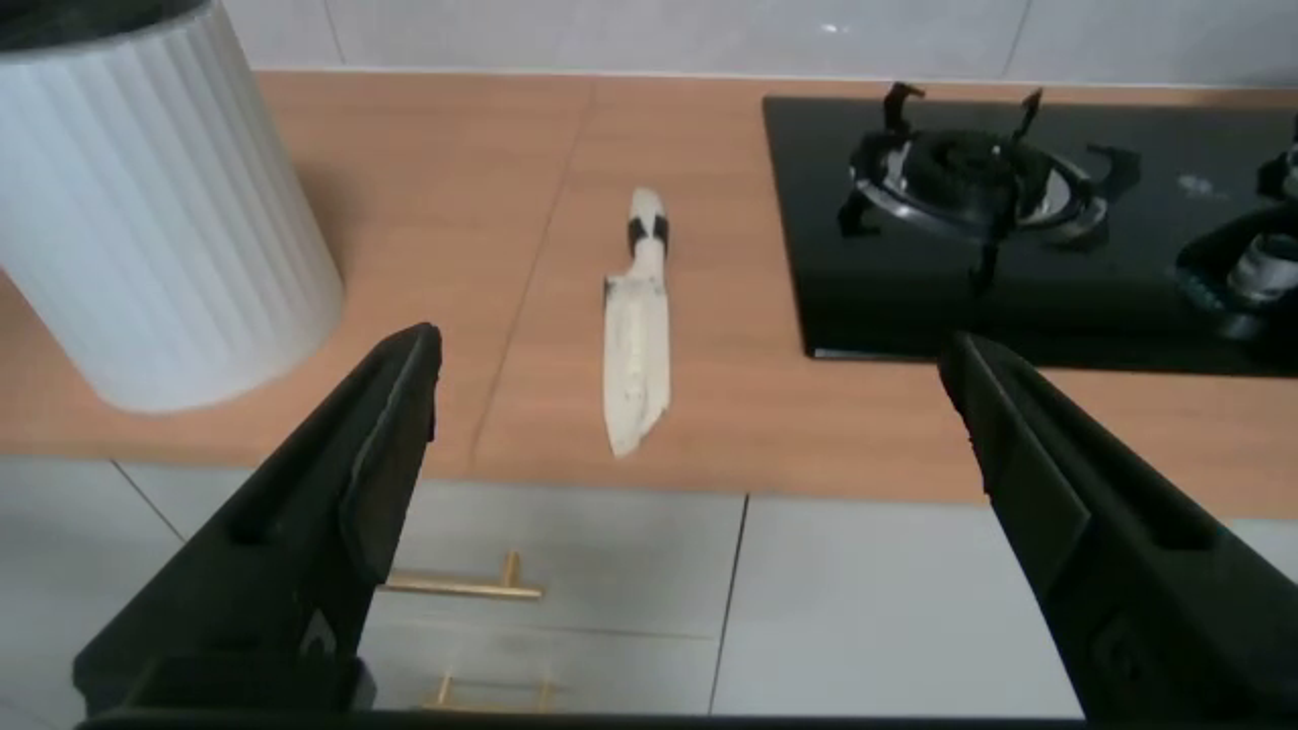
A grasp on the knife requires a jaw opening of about 1.5 inches.
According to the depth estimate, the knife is 15.4 inches from the camera.
